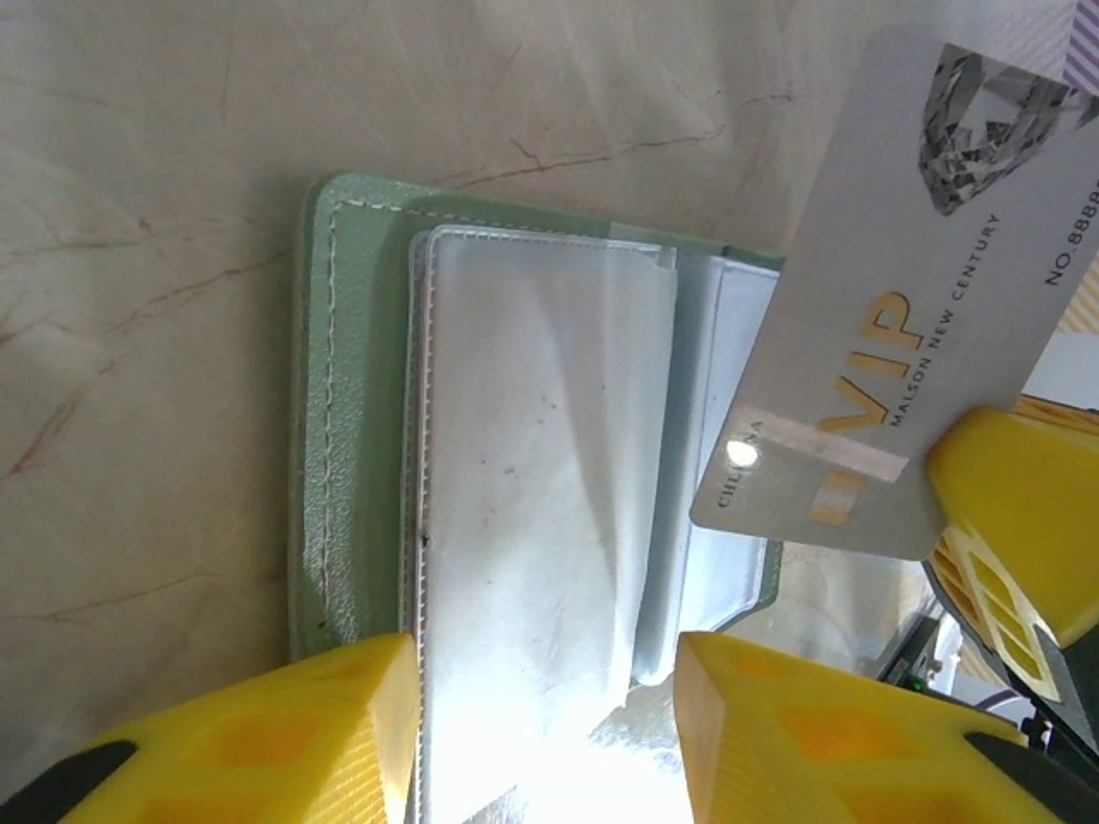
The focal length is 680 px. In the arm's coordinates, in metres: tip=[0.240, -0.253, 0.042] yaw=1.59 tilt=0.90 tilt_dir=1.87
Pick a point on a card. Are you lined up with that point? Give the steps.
Card: pixel (948, 239)
Going straight down, the gripper lands at: (462, 629)
Offset right in the image ≈ 0.066 m
Offset up in the image ≈ 0.058 m
Image right, in the arm's axes = (cos(yaw), sin(yaw)) = (cos(1.59), sin(1.59)) = (-0.019, 1.000)
Image up, in the arm's axes = (-sin(yaw), cos(yaw)) = (-1.000, -0.019)
Move = offset right · image right + offset up · image up = 0.066 · (-0.019, 1.000) + 0.058 · (-1.000, -0.019) = (-0.059, 0.065) m
New position = tip + move = (0.240, -0.253) + (-0.059, 0.065) = (0.181, -0.188) m
Length of the move = √((-0.059)² + 0.065²) = 0.088 m
Lined up (within 0.02 m)? 0.088 ≥ 0.02, so no
